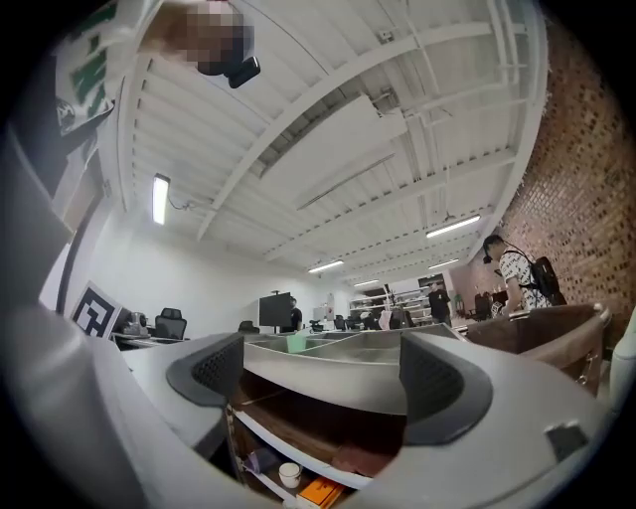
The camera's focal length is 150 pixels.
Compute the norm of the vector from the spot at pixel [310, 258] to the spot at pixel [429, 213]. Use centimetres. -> ~343.4 centimetres
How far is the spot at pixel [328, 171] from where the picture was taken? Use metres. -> Somewhere near 1.512 metres.
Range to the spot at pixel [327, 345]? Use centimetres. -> 38.8 centimetres or so.
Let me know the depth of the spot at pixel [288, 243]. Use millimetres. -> About 3611 millimetres from the camera.
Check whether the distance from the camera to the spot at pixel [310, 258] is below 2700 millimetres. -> No
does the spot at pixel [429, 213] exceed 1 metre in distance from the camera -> Yes
